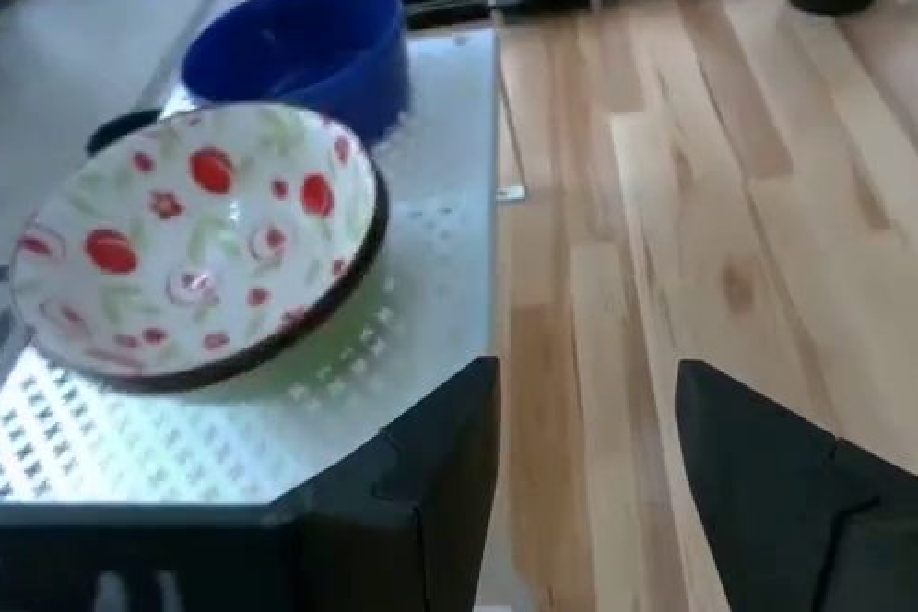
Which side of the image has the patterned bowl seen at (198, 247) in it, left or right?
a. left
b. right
a
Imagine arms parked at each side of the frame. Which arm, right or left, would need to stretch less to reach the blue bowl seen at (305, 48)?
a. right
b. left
b
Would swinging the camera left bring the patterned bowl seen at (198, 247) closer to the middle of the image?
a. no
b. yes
b
